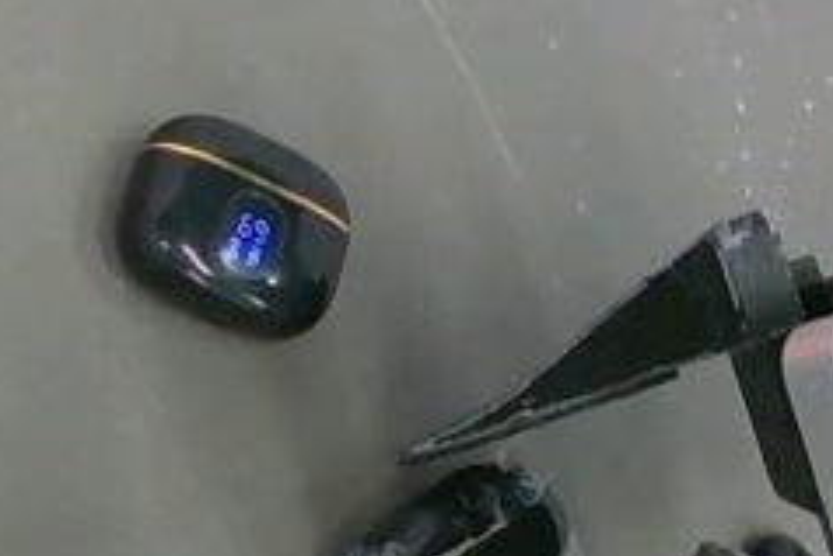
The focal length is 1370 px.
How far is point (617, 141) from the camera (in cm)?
38.9
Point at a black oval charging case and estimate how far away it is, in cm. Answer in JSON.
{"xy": [229, 222], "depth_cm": 30.0}
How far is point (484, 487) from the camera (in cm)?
31.8
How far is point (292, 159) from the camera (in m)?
0.313
